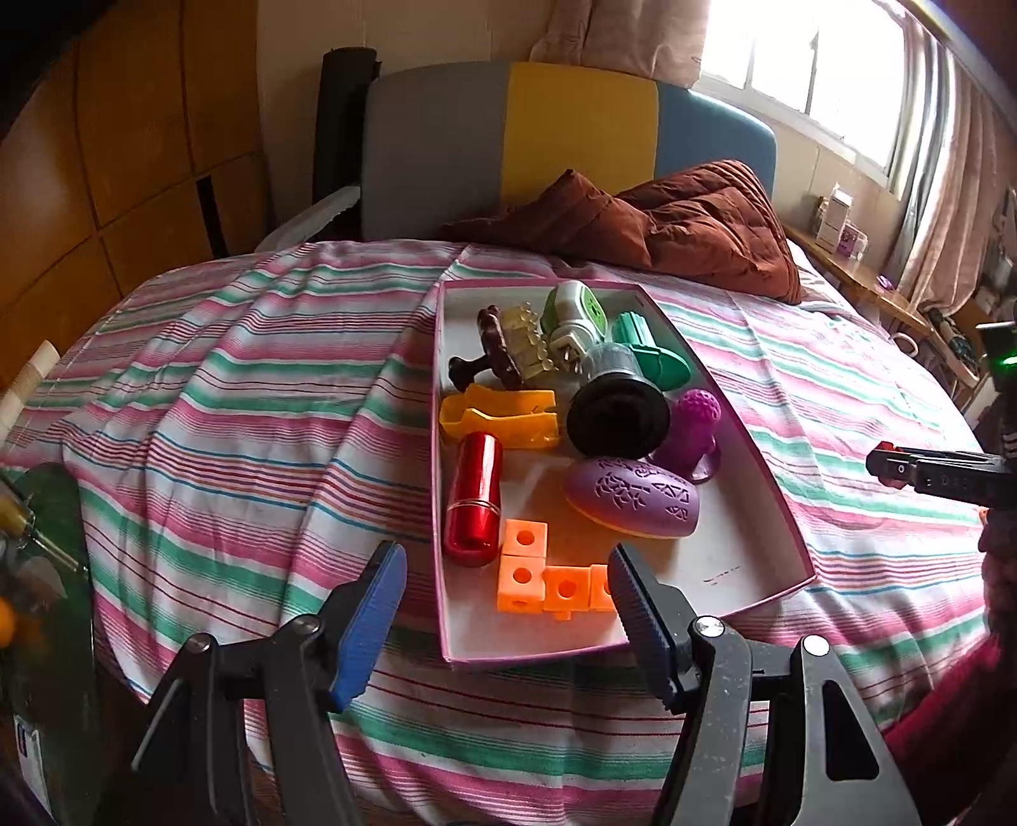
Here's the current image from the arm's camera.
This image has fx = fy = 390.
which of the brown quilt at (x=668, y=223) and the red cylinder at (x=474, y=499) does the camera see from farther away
The brown quilt, it's more distant.

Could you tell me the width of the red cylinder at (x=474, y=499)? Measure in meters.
Just about 0.024 meters.

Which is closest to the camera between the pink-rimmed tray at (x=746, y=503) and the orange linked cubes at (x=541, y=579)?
The orange linked cubes.

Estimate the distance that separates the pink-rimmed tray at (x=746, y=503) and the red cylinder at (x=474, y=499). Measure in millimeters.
Close to 167 millimeters.

